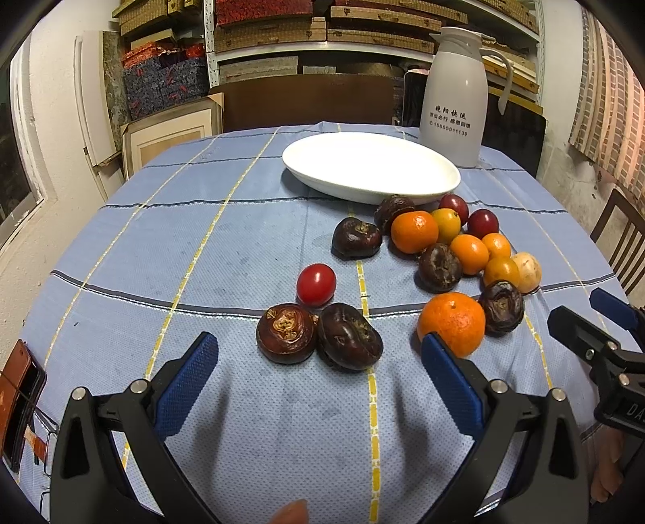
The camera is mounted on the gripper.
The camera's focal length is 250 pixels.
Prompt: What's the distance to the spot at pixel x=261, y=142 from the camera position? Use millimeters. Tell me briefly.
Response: Looks like 495 mm.

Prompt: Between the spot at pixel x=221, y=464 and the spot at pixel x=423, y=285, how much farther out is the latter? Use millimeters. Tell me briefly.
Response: 98 mm behind.

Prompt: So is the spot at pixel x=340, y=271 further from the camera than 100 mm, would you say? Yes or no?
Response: yes

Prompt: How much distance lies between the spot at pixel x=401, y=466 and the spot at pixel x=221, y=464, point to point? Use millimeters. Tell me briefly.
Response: About 103 mm, straight-line.

